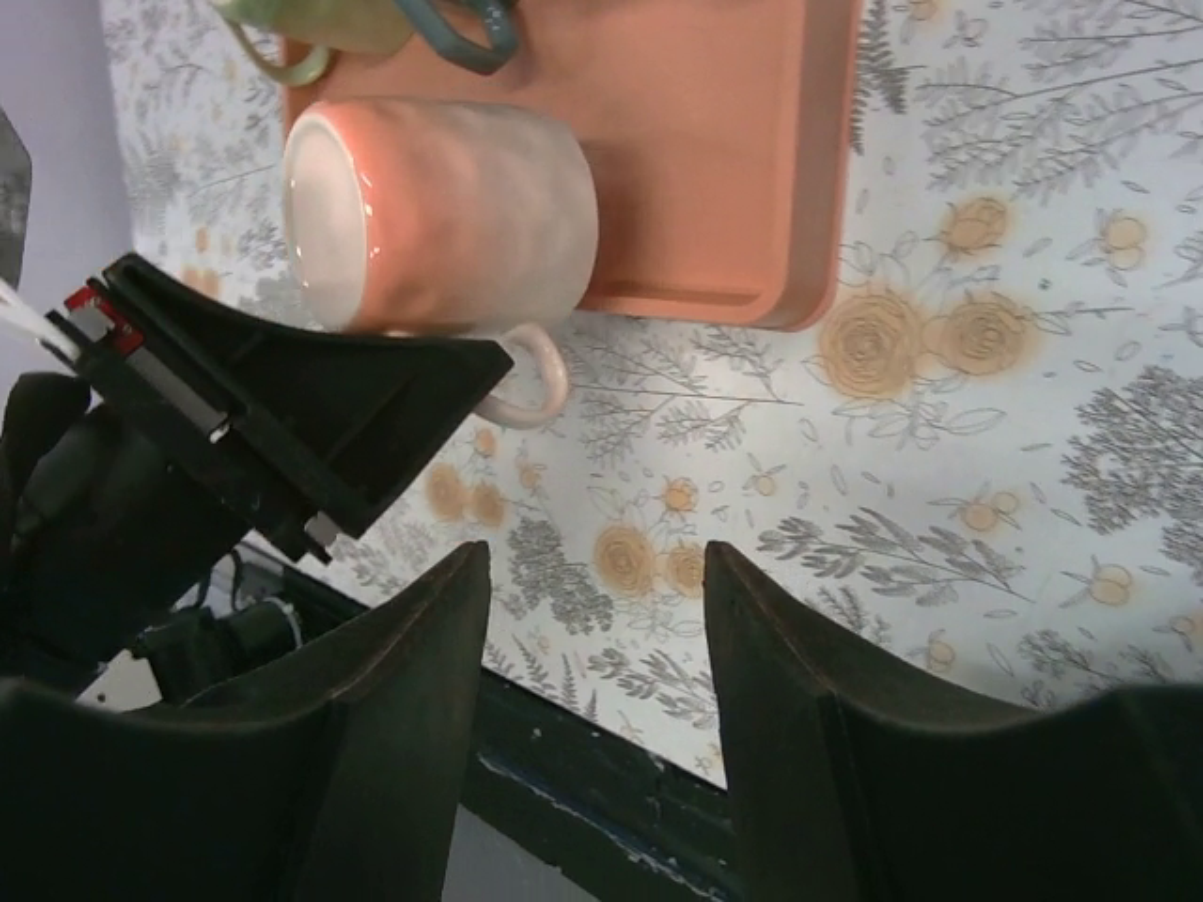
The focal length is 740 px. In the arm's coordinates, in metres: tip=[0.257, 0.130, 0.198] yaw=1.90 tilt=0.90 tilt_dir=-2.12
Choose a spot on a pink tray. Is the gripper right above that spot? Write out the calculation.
Pink tray: at (703, 108)
Spot straight below the gripper: (900, 426)
Error right in the image ≈ -0.083 m
Error up in the image ≈ 0.126 m
Image right, in the arm's axes = (cos(yaw), sin(yaw)) = (cos(1.90), sin(1.90)) = (-0.323, 0.946)
Image up, in the arm's axes = (-sin(yaw), cos(yaw)) = (-0.946, -0.323)
Move = error right × image right + error up × image up = -0.083 × (-0.323, 0.946) + 0.126 × (-0.946, -0.323) = (-0.092, -0.119) m
Target = tip + move = (0.257, 0.130) + (-0.092, -0.119) = (0.165, 0.011) m
Length of the move = √((-0.092)² + (-0.119)²) = 0.150 m
Lined up (within 0.02 m)? 0.150 ≥ 0.02, so no
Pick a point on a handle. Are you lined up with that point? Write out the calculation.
Handle: at (529, 337)
Spot straight below the gripper: (900, 426)
Error right in the image ≈ -0.109 m
Error up in the image ≈ 0.035 m
Image right, in the arm's axes = (cos(yaw), sin(yaw)) = (cos(1.90), sin(1.90)) = (-0.323, 0.946)
Image up, in the arm's axes = (-sin(yaw), cos(yaw)) = (-0.946, -0.323)
Move = error right × image right + error up × image up = -0.109 × (-0.323, 0.946) + 0.035 × (-0.946, -0.323) = (0.002, -0.114) m
Target = tip + move = (0.257, 0.130) + (0.002, -0.114) = (0.259, 0.016) m
Length of the move = √(0.002² + (-0.114)²) = 0.114 m
Lined up (within 0.02 m)? 0.114 ≥ 0.02, so no
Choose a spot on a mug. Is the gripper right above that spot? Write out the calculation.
Mug: at (440, 217)
Spot straight below the gripper: (900, 426)
Error right in the image ≈ -0.103 m
Error up in the image ≈ 0.075 m
Image right, in the arm's axes = (cos(yaw), sin(yaw)) = (cos(1.90), sin(1.90)) = (-0.323, 0.946)
Image up, in the arm's axes = (-sin(yaw), cos(yaw)) = (-0.946, -0.323)
Move = error right × image right + error up × image up = -0.103 × (-0.323, 0.946) + 0.075 × (-0.946, -0.323) = (-0.038, -0.122) m
Target = tip + move = (0.257, 0.130) + (-0.038, -0.122) = (0.219, 0.008) m
Length of the move = √((-0.038)² + (-0.122)²) = 0.128 m
Lined up (within 0.02 m)? 0.128 ≥ 0.02, so no
